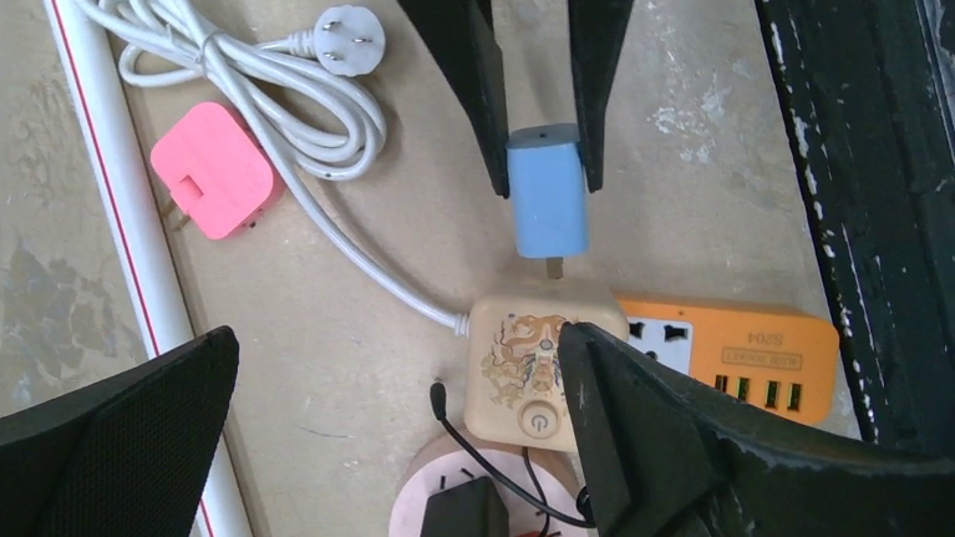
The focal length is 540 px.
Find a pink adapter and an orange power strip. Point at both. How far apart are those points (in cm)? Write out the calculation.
Pink adapter: at (212, 166), depth ≈ 28.6 cm
Orange power strip: at (755, 349), depth ≈ 23.6 cm
Gap across the image ≈ 27.7 cm
Depth gap = 28.6 - 23.6 = 5.0 cm
Straight-line distance = √(gap across the image² + depth gap²) = √(27.7² + 5.0²) = 28.1 cm
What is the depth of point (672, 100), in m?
0.26
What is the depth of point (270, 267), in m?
0.30
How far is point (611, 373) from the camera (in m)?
0.12
